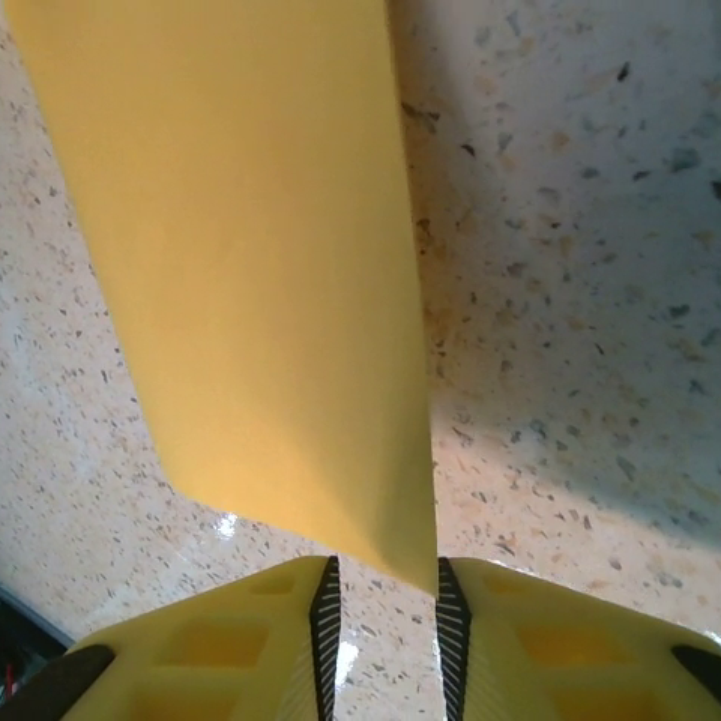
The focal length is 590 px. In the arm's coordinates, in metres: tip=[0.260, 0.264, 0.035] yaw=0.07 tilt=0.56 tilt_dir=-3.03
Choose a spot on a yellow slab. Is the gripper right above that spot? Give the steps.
Yellow slab: pixel (224, 131)
Where the gripper would land: (465, 484)
Error right in the picture: about -0.046 m
Error up in the picture: about 0.063 m
Picture right, in the arm's axes = (cos(yaw), sin(yaw)) = (cos(0.07), sin(0.07)) = (0.998, 0.070)
Picture up, in the arm's axes = (-sin(yaw), cos(yaw)) = (-0.070, 0.998)
Move = error right * picture right + error up * picture up = -0.046 * (0.998, 0.070) + 0.063 * (-0.070, 0.998) = (-0.050, 0.060) m
New position = tip + move = (0.260, 0.264) + (-0.050, 0.060) = (0.210, 0.324) m
Distance to move = sqrt((-0.050)^2 + 0.060^2) = 0.078 m
Lined up (within 0.02 m)? 0.078 >= 0.02, so no
